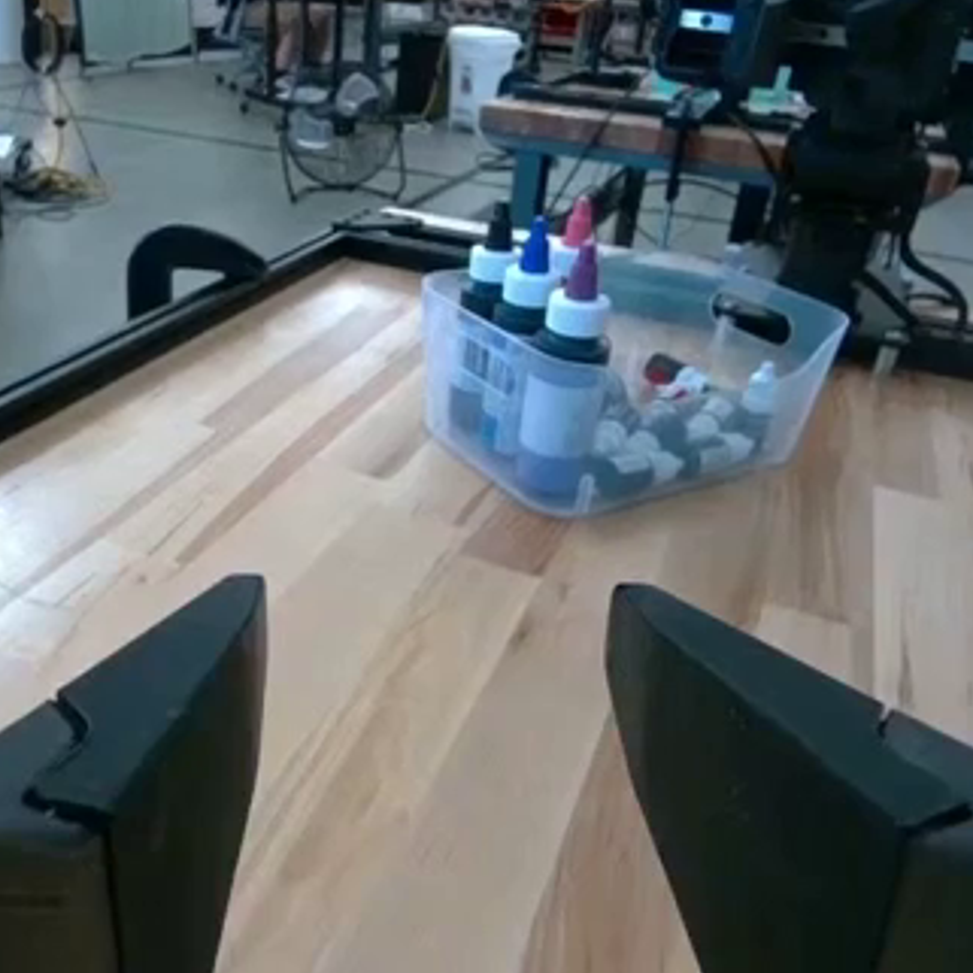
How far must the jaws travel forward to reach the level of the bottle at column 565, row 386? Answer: 33.3 cm
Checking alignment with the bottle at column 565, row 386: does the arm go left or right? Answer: Right
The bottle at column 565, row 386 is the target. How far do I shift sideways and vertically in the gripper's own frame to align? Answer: 7.8 cm right, 6.5 cm down
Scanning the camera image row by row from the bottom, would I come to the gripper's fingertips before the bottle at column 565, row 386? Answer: Yes
